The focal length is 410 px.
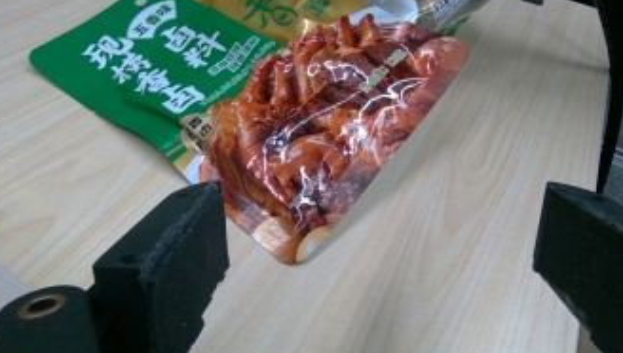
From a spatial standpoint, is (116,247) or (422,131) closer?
(116,247)

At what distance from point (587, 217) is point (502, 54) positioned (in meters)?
0.293

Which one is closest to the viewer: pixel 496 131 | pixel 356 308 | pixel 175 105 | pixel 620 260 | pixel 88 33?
pixel 620 260

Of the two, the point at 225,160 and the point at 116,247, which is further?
the point at 225,160

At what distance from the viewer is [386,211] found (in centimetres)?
21.3

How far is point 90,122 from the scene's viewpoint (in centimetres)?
24.6

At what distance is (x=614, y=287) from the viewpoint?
0.228 ft

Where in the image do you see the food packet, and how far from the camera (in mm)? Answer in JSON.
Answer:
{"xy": [304, 112], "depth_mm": 222}

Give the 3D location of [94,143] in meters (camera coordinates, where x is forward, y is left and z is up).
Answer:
(0.235, 0.119, 0.018)

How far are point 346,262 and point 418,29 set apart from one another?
0.495ft

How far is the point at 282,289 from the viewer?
0.597 ft

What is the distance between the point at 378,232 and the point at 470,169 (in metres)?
0.075

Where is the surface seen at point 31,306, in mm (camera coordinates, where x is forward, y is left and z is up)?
(65, 42, -20)

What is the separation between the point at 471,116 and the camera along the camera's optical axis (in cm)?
27.0

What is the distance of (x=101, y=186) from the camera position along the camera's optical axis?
0.707ft

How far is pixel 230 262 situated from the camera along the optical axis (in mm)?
190

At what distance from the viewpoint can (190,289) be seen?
8.1 centimetres

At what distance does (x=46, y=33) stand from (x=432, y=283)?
0.307m
